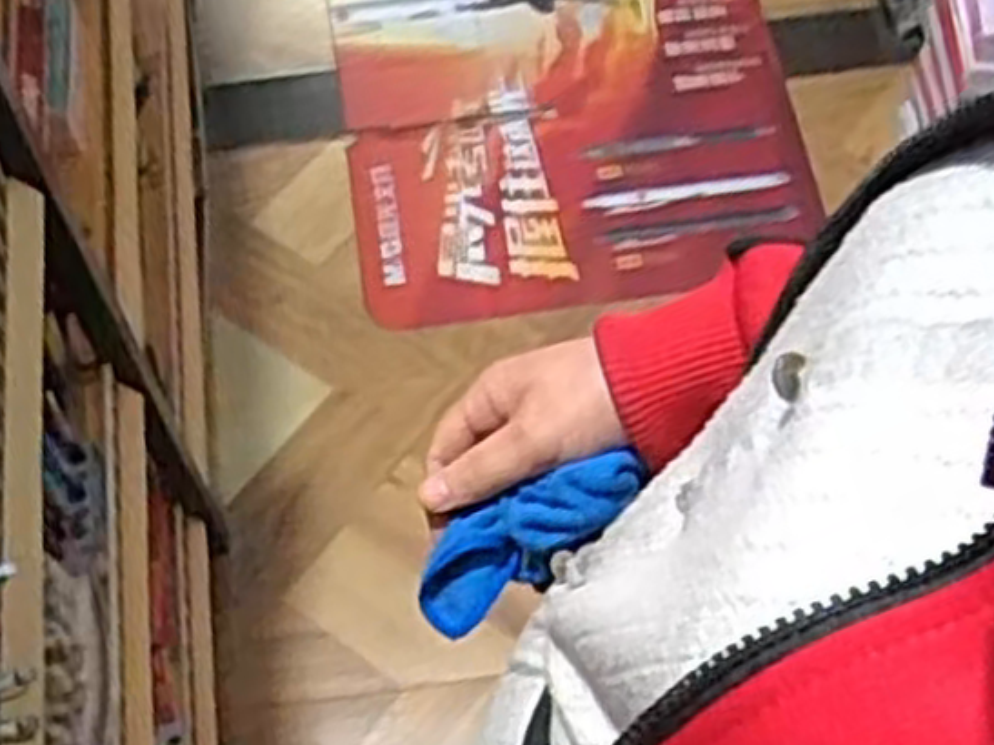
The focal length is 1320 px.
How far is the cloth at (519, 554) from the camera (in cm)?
53.2
